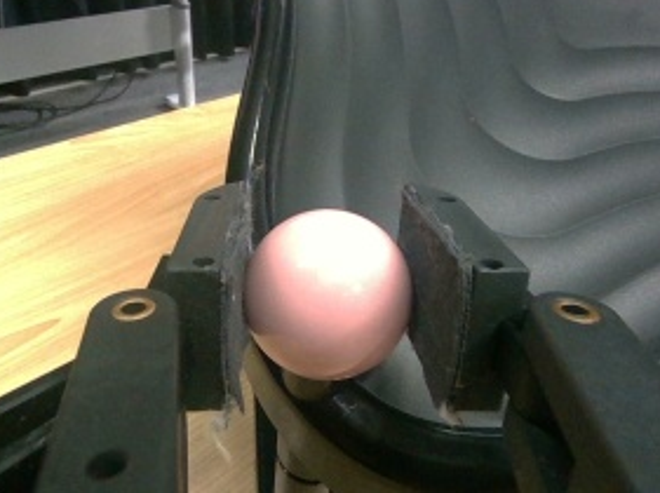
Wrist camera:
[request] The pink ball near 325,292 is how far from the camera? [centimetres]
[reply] About 8.7 centimetres.
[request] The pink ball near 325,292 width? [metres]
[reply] About 0.032 metres.
